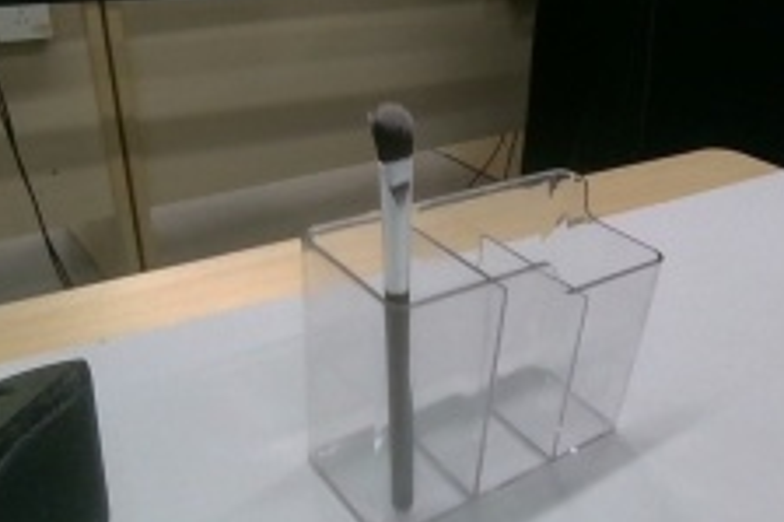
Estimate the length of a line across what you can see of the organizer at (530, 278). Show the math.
True span ~ 13.3 cm
Edge pixels: (309, 392), (646, 313)
Span in the image = sqrt((646 - 309)**2 + (392 - 313)**2) = 346 px
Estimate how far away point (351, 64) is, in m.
1.614
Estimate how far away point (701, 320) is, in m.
0.416
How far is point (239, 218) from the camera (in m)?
1.957
